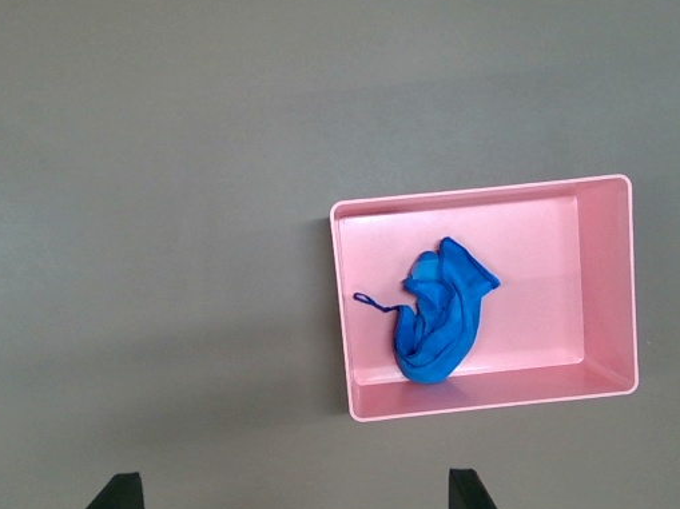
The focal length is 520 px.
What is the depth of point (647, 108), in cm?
63.1
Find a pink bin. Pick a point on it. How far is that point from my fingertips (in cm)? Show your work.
Where the fingertips would meet: at (296, 480), depth ≈ 16.4 cm
Pink bin: at (557, 330), depth ≈ 66.3 cm
Ahead = object depth - fingertip depth = 66.3 - 16.4 = 49.9 cm
Right of the fingertips ≈ 30.3 cm
Down from the fingertips ≈ -1.0 cm
Straight-line distance = sqrt(ahead^2 + right^2 + down^2) = sqrt(49.9^2 + 30.3^2 + (-1.0)^2) = 58.4 cm
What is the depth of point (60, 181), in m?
0.640
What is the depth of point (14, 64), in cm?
62.2
